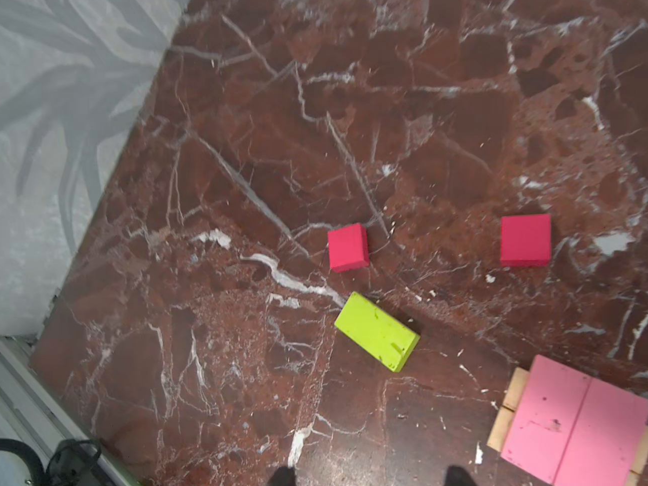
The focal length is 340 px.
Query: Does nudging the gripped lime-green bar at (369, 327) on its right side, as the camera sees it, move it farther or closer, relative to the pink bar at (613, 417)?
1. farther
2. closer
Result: 1. farther
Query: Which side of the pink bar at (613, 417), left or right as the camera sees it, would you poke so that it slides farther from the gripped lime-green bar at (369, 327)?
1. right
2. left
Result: 2. left
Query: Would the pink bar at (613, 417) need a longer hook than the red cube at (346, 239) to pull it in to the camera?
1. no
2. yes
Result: 1. no
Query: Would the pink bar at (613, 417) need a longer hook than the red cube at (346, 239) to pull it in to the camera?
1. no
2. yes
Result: 1. no
